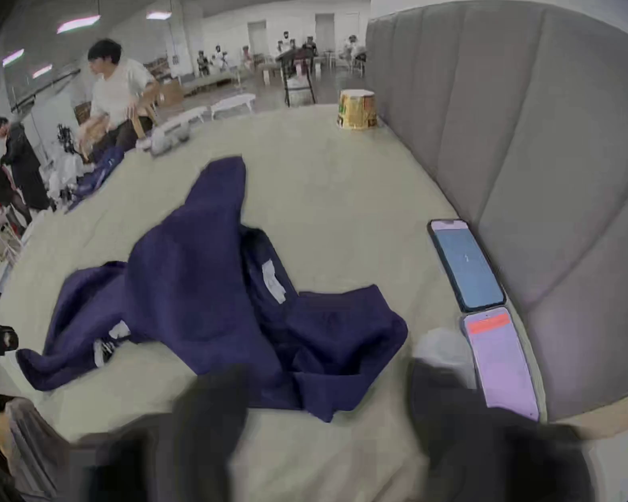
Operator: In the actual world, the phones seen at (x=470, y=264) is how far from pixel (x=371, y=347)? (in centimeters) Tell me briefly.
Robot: It's about 19.8cm.
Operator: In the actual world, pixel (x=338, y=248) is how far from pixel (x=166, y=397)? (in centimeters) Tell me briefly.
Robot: It's about 30.1cm.
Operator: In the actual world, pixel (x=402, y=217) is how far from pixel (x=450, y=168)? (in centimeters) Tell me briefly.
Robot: It's about 13.9cm.
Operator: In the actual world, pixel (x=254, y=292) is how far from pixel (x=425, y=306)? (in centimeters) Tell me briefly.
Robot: It's about 21.1cm.
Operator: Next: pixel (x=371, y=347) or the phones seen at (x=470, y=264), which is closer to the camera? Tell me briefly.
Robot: It looks like pixel (x=371, y=347) is nearer.
